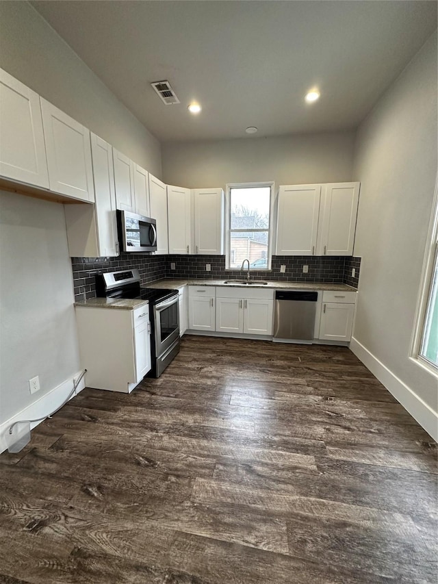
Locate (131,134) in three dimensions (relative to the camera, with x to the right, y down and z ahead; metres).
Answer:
(-1.20, -2.16, 3.15)

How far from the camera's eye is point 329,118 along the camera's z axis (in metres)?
3.23

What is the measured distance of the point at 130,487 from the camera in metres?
1.42

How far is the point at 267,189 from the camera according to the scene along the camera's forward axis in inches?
156

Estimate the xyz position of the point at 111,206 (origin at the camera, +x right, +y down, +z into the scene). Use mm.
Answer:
(-1106, -883, 2369)

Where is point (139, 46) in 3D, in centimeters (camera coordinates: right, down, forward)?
(-72, -224, 210)

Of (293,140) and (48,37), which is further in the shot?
(293,140)

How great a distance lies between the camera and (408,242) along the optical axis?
7.27 ft

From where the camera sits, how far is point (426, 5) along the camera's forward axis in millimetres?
1733

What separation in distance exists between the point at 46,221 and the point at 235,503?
2473 mm

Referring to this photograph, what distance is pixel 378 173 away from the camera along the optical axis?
285 cm

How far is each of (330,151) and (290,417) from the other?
387cm

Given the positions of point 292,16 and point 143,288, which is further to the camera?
point 143,288

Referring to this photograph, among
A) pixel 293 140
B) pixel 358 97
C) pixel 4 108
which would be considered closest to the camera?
pixel 4 108

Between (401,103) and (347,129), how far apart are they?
4.05 feet

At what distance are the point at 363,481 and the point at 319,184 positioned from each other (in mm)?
3492

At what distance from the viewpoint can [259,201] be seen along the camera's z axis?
13.2 ft

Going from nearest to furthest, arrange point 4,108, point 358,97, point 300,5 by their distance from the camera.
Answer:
1. point 4,108
2. point 300,5
3. point 358,97

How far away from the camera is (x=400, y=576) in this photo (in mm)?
1033

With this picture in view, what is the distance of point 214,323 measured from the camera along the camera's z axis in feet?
12.5

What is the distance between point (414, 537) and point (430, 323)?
1547 millimetres

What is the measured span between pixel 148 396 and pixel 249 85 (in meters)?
3.56

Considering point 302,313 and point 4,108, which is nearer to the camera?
point 4,108
